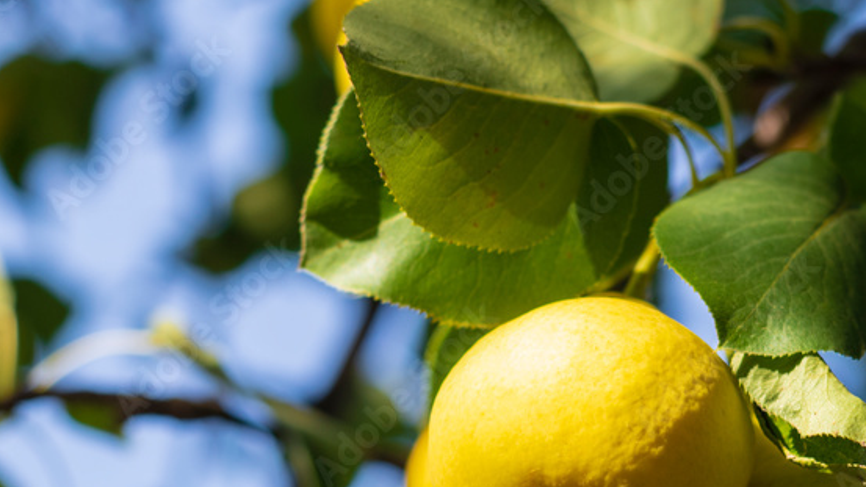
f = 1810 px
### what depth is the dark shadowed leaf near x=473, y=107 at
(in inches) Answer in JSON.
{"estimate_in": 13.4}

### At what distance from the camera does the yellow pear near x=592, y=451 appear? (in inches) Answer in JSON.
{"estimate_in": 12.1}

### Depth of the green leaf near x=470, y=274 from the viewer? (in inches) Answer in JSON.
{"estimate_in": 14.3}

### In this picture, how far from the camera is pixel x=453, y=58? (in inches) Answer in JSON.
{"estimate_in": 13.3}

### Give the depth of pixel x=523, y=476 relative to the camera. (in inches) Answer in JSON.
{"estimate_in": 12.1}

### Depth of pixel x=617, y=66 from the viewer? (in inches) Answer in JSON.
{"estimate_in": 16.0}

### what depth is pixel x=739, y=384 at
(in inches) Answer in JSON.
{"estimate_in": 12.8}

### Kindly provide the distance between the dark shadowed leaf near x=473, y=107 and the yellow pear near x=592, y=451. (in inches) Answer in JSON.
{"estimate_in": 3.0}

